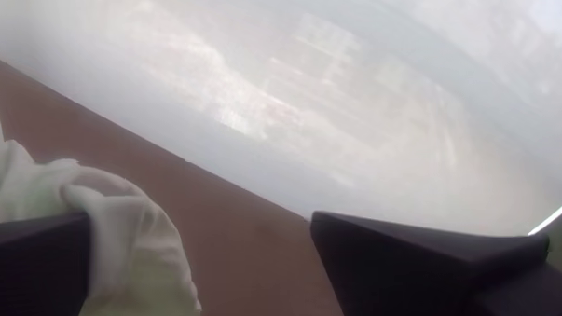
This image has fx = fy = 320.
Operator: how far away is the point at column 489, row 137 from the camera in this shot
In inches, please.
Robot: 17.7 inches
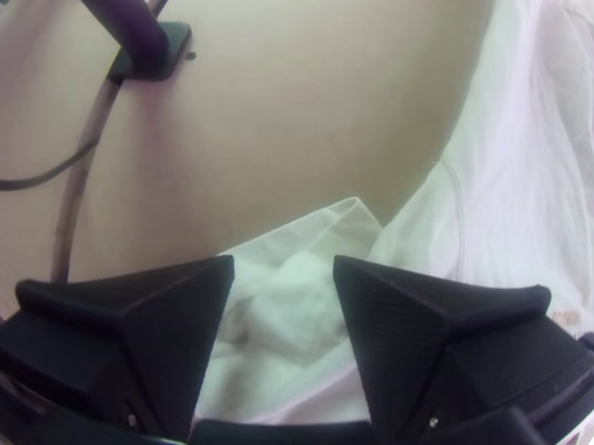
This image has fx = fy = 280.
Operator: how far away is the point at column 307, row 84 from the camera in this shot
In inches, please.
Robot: 5.7 inches
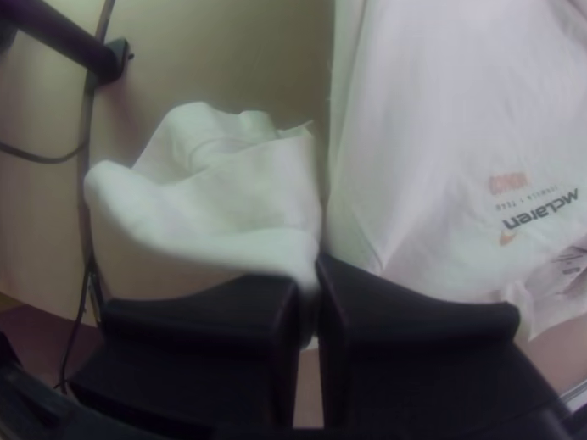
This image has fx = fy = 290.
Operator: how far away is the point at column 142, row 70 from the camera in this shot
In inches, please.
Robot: 8.4 inches
